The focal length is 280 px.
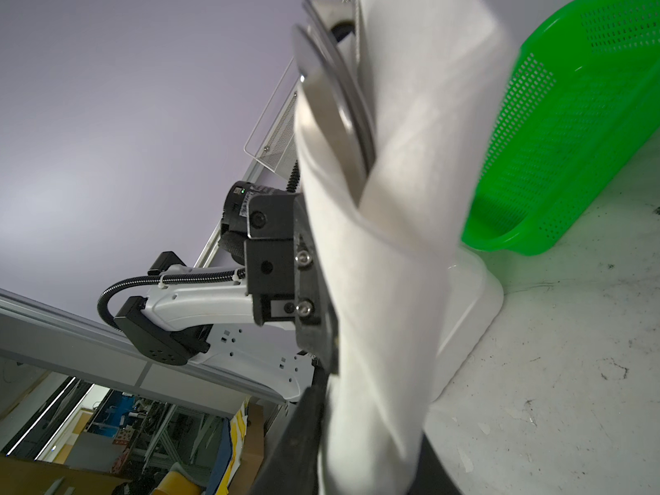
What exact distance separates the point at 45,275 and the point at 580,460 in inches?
38.64

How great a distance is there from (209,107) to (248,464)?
85.3 cm

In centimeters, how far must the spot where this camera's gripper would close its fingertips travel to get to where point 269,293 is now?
6.7

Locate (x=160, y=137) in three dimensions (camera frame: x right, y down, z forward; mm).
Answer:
(-381, -233, 648)

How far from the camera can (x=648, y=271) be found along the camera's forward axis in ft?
0.884

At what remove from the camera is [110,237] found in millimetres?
678

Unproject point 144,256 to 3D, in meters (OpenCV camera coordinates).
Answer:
(-0.444, 0.019, 0.702)

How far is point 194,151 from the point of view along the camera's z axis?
2.190 feet

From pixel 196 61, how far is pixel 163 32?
0.241 feet

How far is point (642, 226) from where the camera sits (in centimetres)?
28.8

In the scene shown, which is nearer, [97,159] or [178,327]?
[178,327]

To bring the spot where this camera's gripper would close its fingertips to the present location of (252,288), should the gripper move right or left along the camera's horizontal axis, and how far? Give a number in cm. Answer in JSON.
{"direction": "left", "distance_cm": 4.5}

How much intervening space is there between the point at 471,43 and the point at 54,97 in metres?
0.840

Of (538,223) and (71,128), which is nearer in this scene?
(538,223)

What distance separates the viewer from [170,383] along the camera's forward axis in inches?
38.79

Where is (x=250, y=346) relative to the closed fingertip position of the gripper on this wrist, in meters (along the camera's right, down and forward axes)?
(-0.126, 0.094, 0.345)

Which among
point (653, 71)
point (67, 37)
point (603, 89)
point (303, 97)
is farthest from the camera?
point (67, 37)

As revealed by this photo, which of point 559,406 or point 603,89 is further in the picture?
point 603,89

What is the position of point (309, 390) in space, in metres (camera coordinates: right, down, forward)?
(-0.006, 0.043, 0.091)

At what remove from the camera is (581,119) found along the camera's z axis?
15.94 inches

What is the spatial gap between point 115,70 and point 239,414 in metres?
0.938

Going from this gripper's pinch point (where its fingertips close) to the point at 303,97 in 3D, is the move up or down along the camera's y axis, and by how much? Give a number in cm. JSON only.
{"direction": "up", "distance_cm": 8.0}

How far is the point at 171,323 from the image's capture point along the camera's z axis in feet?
1.152

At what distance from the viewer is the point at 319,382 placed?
0.478 m

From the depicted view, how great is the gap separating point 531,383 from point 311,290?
34.7 centimetres

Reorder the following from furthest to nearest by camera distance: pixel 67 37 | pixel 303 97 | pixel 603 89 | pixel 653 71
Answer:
pixel 67 37
pixel 603 89
pixel 653 71
pixel 303 97

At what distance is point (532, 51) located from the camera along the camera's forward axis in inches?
17.71
